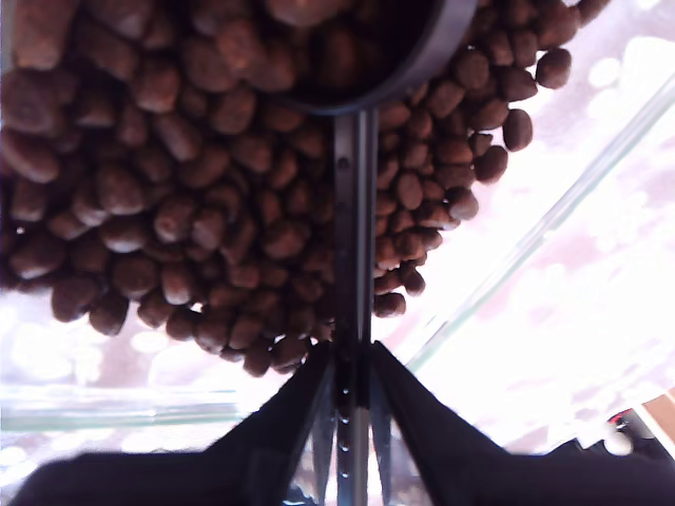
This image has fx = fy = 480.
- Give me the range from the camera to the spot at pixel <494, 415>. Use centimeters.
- 33.6 cm
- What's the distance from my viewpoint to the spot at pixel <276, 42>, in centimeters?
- 8.6 cm
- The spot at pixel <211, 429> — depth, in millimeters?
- 226 mm
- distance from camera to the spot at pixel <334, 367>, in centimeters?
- 11.4 cm
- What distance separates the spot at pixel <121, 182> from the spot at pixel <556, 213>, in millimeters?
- 184 mm
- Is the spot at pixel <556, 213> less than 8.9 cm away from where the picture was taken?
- no
